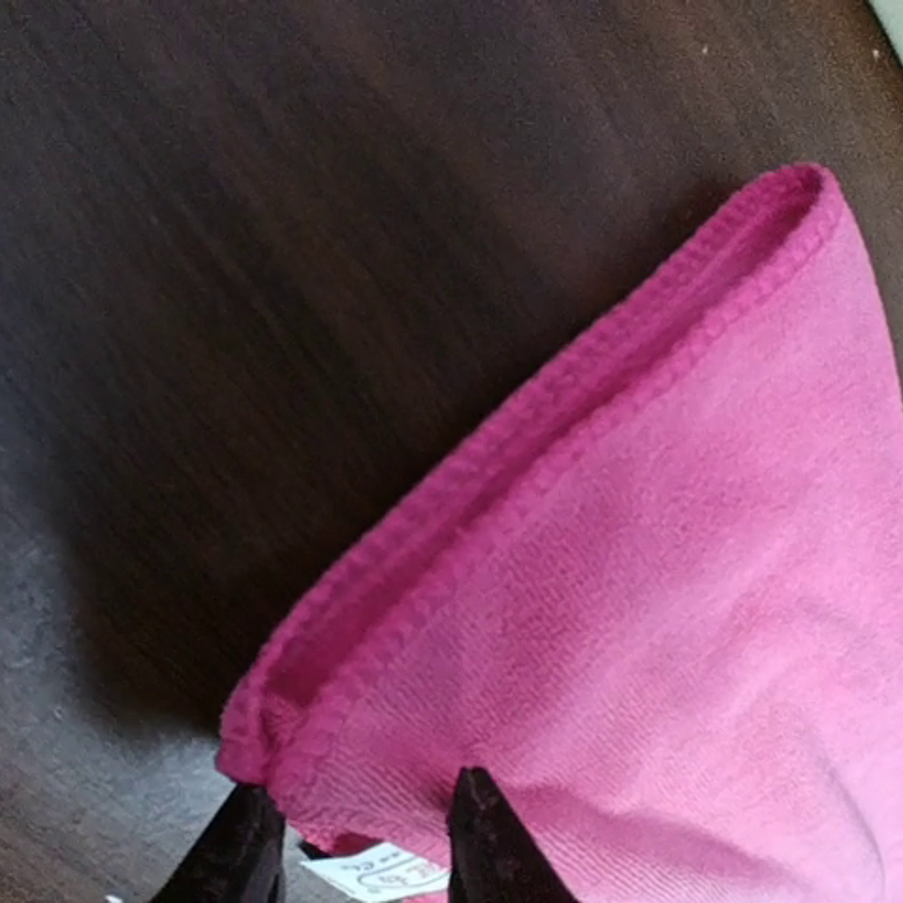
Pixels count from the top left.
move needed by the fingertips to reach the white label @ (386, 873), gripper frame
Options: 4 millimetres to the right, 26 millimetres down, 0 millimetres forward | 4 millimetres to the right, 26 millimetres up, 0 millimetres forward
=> 4 millimetres to the right, 26 millimetres down, 0 millimetres forward
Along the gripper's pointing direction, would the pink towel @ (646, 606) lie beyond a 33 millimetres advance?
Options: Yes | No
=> No
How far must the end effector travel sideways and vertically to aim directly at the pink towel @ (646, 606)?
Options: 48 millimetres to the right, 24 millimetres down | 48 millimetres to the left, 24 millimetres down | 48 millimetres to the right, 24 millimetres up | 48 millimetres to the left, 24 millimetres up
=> 48 millimetres to the right, 24 millimetres up
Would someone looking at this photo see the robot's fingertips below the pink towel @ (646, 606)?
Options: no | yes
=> yes
